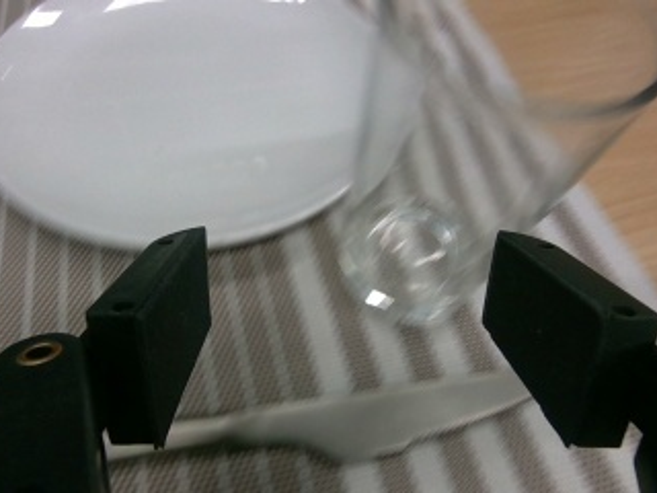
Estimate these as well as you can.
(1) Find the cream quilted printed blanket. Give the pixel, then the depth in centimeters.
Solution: No cream quilted printed blanket visible.
(2) Compute the depth of the plate near column 171, row 114 in camera coordinates. Report lengths in centimeters. Number only.
Solution: 21.9
